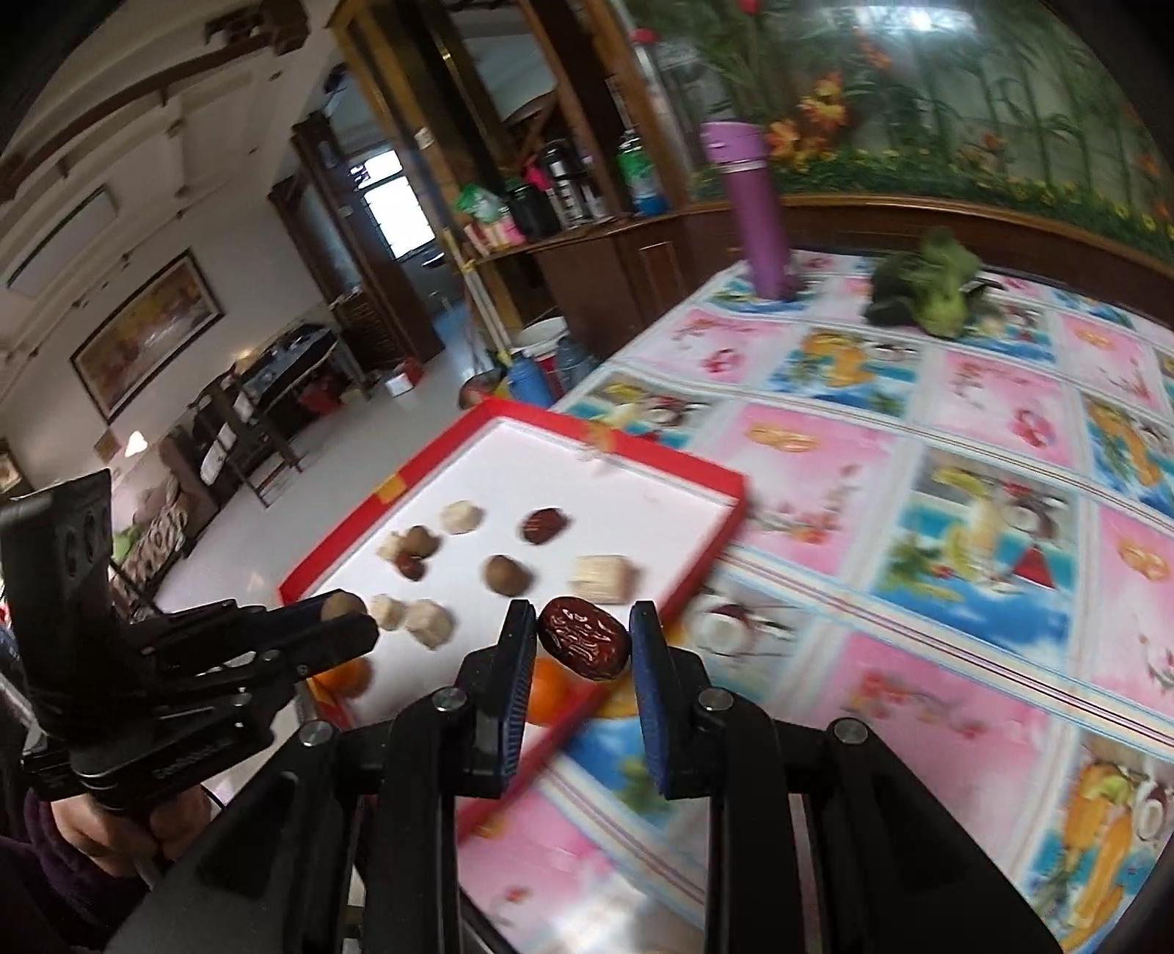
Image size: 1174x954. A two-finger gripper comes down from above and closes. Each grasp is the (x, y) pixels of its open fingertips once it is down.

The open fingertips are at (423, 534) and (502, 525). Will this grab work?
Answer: No

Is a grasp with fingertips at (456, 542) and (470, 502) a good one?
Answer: Yes

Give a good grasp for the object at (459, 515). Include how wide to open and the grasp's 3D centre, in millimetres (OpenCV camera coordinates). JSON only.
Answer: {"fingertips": [[457, 550], [469, 496]], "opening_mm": 56, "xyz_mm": [-87, 19, 327]}

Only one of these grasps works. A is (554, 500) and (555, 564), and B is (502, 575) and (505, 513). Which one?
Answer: A

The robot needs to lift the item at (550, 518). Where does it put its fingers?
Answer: [[522, 517], [570, 548]]

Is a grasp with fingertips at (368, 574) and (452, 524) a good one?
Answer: No

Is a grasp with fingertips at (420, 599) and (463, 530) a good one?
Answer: No

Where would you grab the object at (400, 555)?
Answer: [[373, 549], [445, 571]]

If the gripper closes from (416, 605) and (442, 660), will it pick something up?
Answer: Yes

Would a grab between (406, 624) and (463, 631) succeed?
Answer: Yes

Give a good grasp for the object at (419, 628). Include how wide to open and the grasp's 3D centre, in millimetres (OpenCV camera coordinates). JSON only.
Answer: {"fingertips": [[409, 656], [459, 602]], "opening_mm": 47, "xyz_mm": [-91, 82, 260]}

